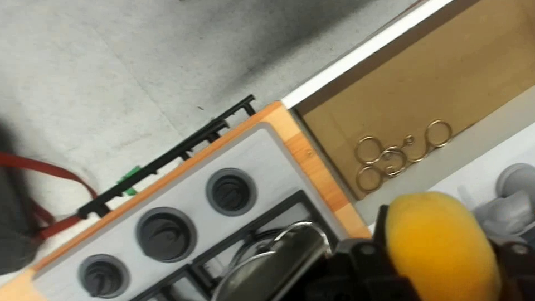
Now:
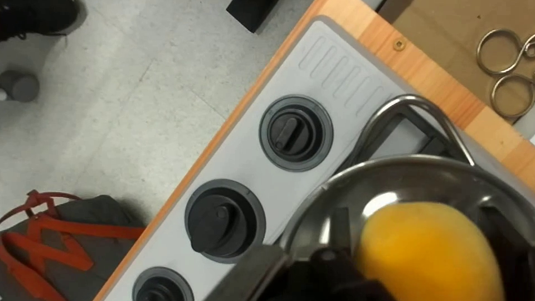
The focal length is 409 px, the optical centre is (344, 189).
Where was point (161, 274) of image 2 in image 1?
[108, 260]
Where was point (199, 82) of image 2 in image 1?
[107, 30]
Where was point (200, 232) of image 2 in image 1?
[150, 241]
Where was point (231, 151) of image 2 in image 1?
[183, 191]
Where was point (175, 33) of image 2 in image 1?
out of view
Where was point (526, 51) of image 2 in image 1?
[384, 154]
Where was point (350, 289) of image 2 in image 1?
on the gripper
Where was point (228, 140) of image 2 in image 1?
[183, 184]
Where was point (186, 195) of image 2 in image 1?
[140, 211]
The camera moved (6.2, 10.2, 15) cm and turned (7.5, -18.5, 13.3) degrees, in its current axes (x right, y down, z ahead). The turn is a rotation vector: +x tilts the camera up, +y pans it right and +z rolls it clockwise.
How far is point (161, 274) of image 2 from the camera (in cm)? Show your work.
In image 1: (108, 260)
Lens distortion: small
Without the rotation = (108, 260) rotated by (-7.5, 18.5, -13.3) degrees = (281, 340)
Shift in x = 281 − 161 = 120 px
Pixels from centre = 281 − 344 = -63 px
Depth = (focal length × move right − pixels from centre × move ahead) / shift = (409 × 6.2 − (-63) × 15) / 120 = (2535.8 − (-945)) / 120 = 3480.8 / 120 = 29.0 cm
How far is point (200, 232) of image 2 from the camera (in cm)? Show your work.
In image 1: (150, 241)
Lens distortion: small
Without the rotation = (150, 241) rotated by (-7.5, 18.5, -13.3) degrees = (312, 316)
Shift in x = 312 − 200 = 112 px
Pixels from centre = 312 − 344 = -32 px
Depth = (focal length × move right − pixels from centre × move ahead) / shift = (409 × 6.2 − (-32) × 15) / 112 = (2535.8 − (-480)) / 112 = 3015.8 / 112 = 26.9 cm
